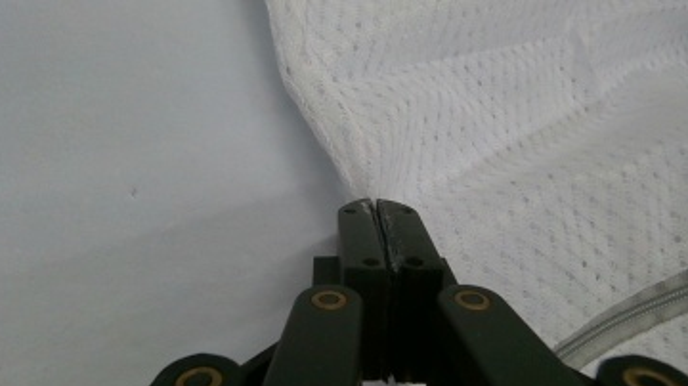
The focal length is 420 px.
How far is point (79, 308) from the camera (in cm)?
9.9
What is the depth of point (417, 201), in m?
0.13
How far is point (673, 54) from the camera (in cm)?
21.9
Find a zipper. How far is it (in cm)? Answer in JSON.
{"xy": [654, 302], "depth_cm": 16.4}
